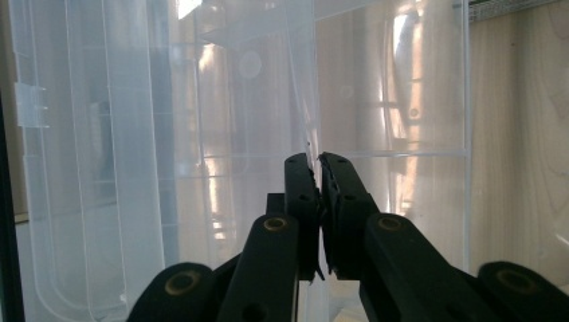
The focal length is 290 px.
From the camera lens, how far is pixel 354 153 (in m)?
0.299

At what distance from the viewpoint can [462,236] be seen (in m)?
0.258

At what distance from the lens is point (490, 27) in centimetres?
23.0

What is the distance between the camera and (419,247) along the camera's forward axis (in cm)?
6.5

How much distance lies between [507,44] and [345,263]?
0.243 m

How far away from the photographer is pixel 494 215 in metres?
0.243

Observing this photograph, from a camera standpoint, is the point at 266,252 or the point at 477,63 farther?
the point at 477,63

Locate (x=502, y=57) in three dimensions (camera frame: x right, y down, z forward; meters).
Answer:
(0.171, -0.082, 0.228)

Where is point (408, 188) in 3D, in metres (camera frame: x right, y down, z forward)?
(0.118, 0.027, 0.278)

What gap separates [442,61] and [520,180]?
11.8cm

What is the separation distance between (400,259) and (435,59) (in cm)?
25.5

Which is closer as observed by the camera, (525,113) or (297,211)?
(297,211)

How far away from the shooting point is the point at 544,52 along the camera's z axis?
214 mm

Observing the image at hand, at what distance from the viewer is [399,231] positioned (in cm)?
7.1

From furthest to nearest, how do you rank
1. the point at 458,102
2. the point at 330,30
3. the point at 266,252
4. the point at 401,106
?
the point at 330,30 → the point at 401,106 → the point at 458,102 → the point at 266,252

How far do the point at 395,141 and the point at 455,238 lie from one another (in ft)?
0.337

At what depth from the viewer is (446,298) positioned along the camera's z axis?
0.165 ft
